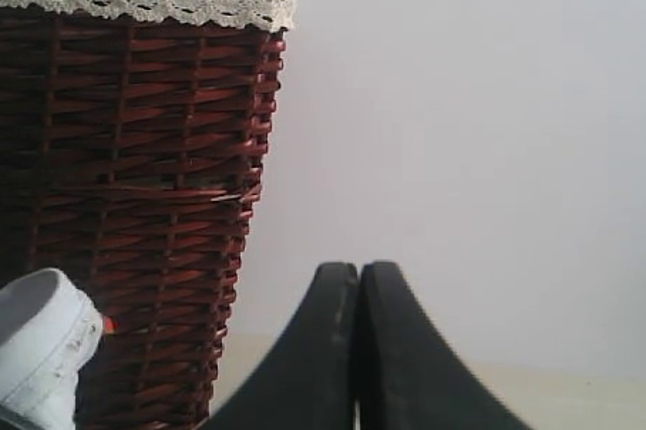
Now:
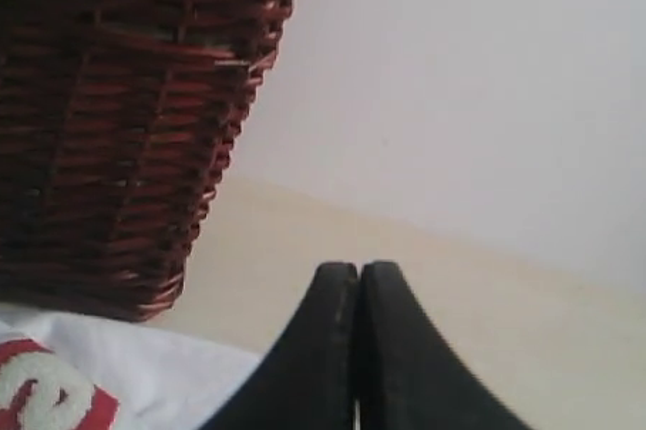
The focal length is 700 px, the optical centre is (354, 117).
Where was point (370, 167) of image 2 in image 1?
hidden
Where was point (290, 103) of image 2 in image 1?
[286, 255]
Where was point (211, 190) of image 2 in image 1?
[222, 326]
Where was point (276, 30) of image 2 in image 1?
[257, 166]
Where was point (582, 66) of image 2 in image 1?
[536, 167]
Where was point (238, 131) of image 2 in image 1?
[238, 263]
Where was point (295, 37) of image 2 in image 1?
[280, 193]
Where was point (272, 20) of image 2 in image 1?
[253, 156]
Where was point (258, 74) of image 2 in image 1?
[248, 207]
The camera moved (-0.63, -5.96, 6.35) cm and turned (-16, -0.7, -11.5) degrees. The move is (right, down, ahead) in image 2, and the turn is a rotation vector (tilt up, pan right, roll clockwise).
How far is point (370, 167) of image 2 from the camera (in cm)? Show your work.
Match in image 1: hidden, so can't triangulate
Estimated depth ≈ 65.4 cm
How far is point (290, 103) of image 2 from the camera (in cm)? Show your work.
Match in image 1: (286, 255)
Lens distortion: small
Corrected for the turn = (286, 255) rotated by (16, 0.7, 11.5) degrees = (289, 44)
Shift in y = 44 - 103 = -59 px
Pixels from centre = 44 - 117 = -73 px
Depth = (focal length · move down - pixels from centre · move ahead) / shift = (700 · (-5.96) - (-73) · 6.35) / (-59) = (-4172 - (-463.55)) / (-59) = -3708.45 / (-59) = 62.9 cm
